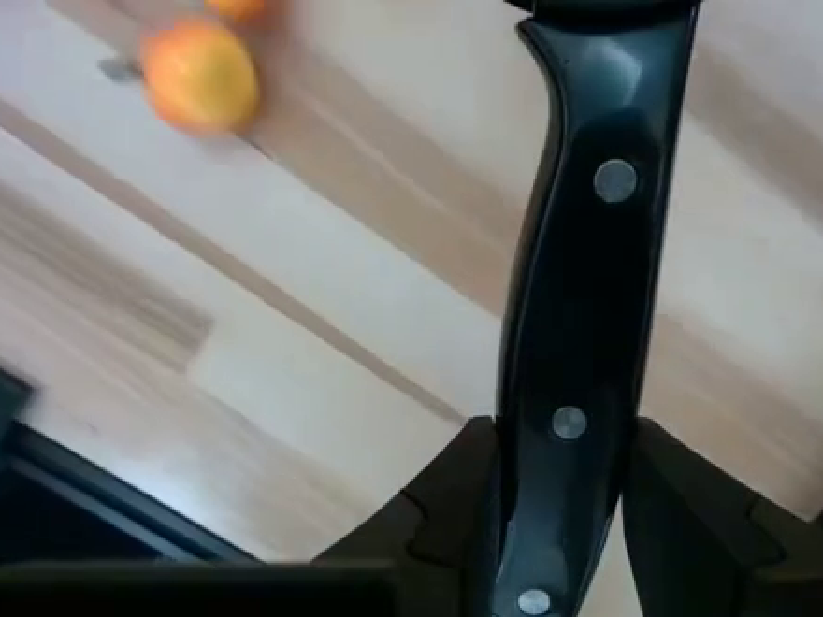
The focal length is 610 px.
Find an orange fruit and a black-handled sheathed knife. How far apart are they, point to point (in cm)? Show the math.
Orange fruit: pixel (197, 64), depth ≈ 17.1 cm
Black-handled sheathed knife: pixel (608, 47), depth ≈ 7.5 cm
Difference in the image plane ≈ 10.8 cm
Depth difference = 17.1 - 7.5 = 9.6 cm
Straight-line distance = sqrt(difference in the image plane^2 + depth difference^2) = sqrt(10.8^2 + 9.6^2) = 14.4 cm
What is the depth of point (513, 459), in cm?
9.5
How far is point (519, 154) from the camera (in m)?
0.199
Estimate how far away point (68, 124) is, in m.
0.199
